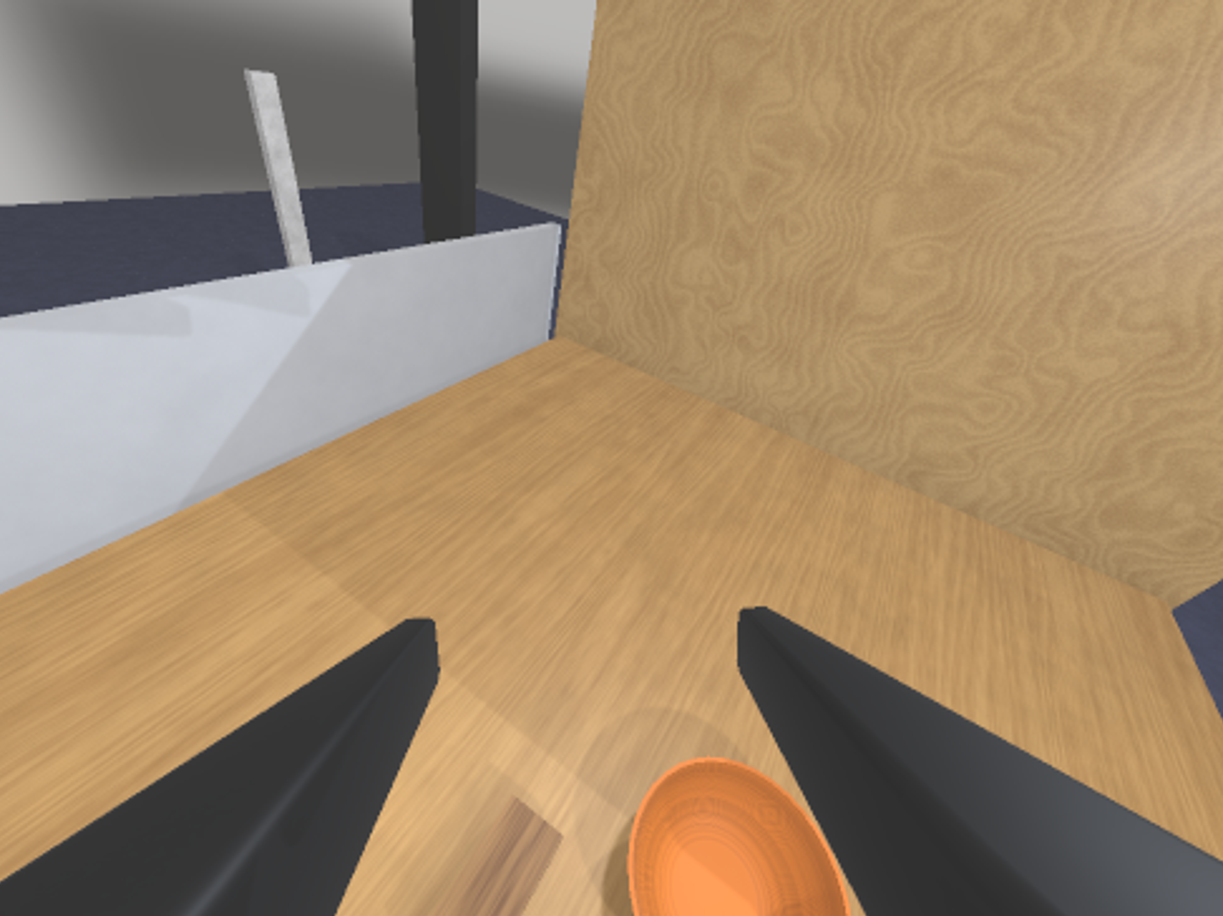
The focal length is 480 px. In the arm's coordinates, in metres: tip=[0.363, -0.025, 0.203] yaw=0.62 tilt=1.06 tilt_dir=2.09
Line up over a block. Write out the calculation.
Block: pixel (489, 892)
Going straight down, the gripper lands at: (507, 900)
Offset right in the picture ≈ -0.012 m
Offset up in the picture ≈ 0.004 m
Picture right, in the arm's axes = (cos(yaw), sin(yaw)) = (cos(0.62), sin(0.62)) = (0.814, 0.581)
Picture up, in the arm's axes = (-sin(yaw), cos(yaw)) = (-0.581, 0.814)
Move = offset right × picture right + offset up × picture up = -0.012 × (0.814, 0.581) + 0.004 × (-0.581, 0.814) = (-0.012, -0.004) m
Target = tip + move = (0.363, -0.025) + (-0.012, -0.004) = (0.351, -0.029) m
Length of the move = √((-0.012)² + (-0.004)²) = 0.013 m
Lined up to begin with (within 0.02 m)? 0.013 < 0.02, so yes
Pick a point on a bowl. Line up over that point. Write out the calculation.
Bowl: pixel (733, 874)
Going straight down, the gripper lands at: (507, 900)
Offset right in the picture ≈ 0.157 m
Offset up in the picture ≈ 0.017 m
Picture right, in the arm's axes = (cos(yaw), sin(yaw)) = (cos(0.62), sin(0.62)) = (0.814, 0.581)
Picture up, in the arm's axes = (-sin(yaw), cos(yaw)) = (-0.581, 0.814)
Move = offset right × picture right + offset up × picture up = 0.157 × (0.814, 0.581) + 0.017 × (-0.581, 0.814) = (0.118, 0.105) m
Target = tip + move = (0.363, -0.025) + (0.118, 0.105) = (0.481, 0.080) m
Length of the move = √(0.118² + 0.105²) = 0.158 m
Lined up to begin with (within 0.02 m)? 0.158 ≥ 0.02, so no
